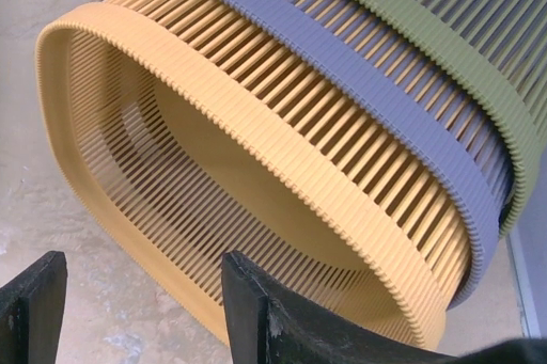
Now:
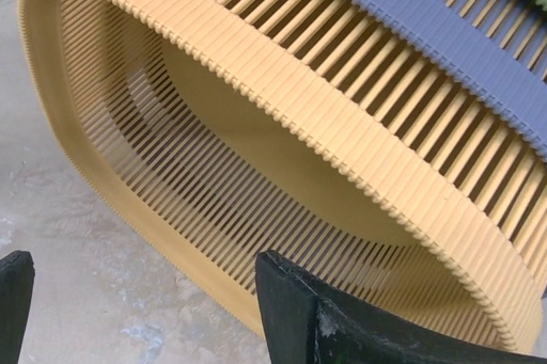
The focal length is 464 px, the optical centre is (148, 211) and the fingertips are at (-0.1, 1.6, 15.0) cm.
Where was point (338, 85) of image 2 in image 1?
[289, 121]
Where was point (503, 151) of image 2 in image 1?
[415, 179]
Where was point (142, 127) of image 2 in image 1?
[132, 154]
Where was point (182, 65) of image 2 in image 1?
[171, 101]
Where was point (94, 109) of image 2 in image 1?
[91, 135]
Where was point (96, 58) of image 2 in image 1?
[96, 91]
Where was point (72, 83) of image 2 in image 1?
[73, 111]
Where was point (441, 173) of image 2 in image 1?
[367, 194]
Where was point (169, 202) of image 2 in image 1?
[153, 222]
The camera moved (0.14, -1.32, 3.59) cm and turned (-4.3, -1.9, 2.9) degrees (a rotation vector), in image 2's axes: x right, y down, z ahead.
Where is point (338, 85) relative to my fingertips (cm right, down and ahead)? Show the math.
Same point in image 1: (289, 121)
Lens distortion: small
Corrected for the turn = (289, 121) rotated by (4.3, 1.9, -2.9) degrees = (303, 75)
Shift in x = 303 − 338 = -35 px
Pixels from centre = 303 − 148 = 155 px
Depth = (focal length × move right − pixels from centre × move ahead) ÷ shift = (464 × 0.14 − 155 × 3.59) ÷ (-35) = (64.96 − 556.45) ÷ (-35) = -491.49 ÷ (-35) = 14.0 cm
Right of the camera = (x − centre x) × depth ÷ focal length = (338 − 148) × 14.0 ÷ 464 = 5.7 cm
Down from the camera = (y − centre y) × depth ÷ focal length = (85 − 211) × 14.0 ÷ 464 = -3.8 cm
Offset = (right, down, depth) − fingertips = (5.7, -3.8, 14.0) − (-0.1, 1.6, 15.0) = (5.8, -5.4, -1.0) cm
Between the fingers? no
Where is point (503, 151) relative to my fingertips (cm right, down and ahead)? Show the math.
Same point in image 1: (415, 179)
Lens distortion: small
Corrected for the turn = (415, 179) rotated by (4.3, 1.9, -2.9) degrees = (436, 128)
Shift in x = 436 − 503 = -67 px
Pixels from centre = 436 − 148 = 288 px
Depth = (focal length × move right − pixels from centre × move ahead) ÷ shift = (464 × 0.14 − 288 × 3.59) ÷ (-67) = (64.96 − 1033.92) ÷ (-67) = -968.96 ÷ (-67) = 14.5 cm
Right of the camera ≈ 11.3 cm
Down from the camera ≈ -1.9 cm
Offset = (right, down, depth) − fingertips = (11.3, -1.9, 14.5) − (-0.1, 1.6, 15.0) = (11.4, -3.5, -0.5) cm
Between the fingers? no
